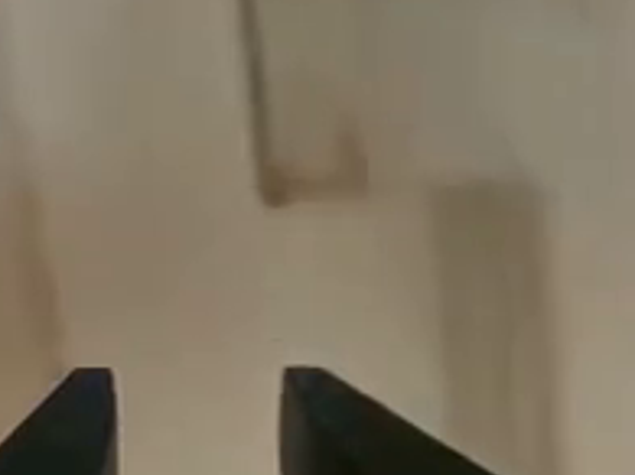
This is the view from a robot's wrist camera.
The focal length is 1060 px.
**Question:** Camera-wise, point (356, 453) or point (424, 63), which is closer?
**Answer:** Point (356, 453).

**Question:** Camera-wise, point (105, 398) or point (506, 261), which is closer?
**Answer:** Point (105, 398).

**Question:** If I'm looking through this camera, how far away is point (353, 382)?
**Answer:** Roughly 17.0 centimetres.

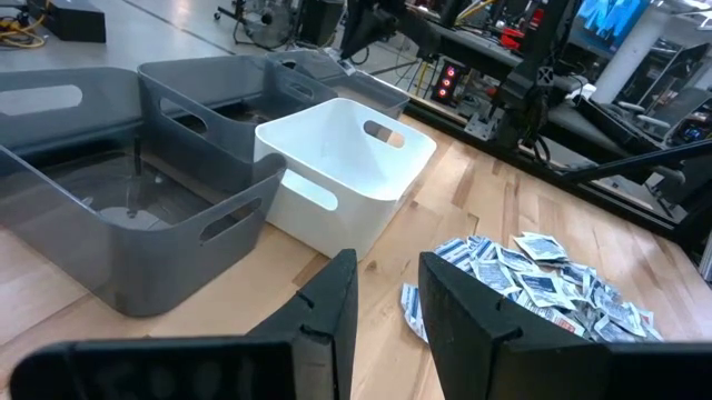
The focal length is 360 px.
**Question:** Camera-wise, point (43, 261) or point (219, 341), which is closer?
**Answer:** Point (219, 341).

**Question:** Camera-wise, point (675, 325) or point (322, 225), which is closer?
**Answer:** Point (322, 225).

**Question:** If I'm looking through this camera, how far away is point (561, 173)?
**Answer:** Roughly 72.4 centimetres.

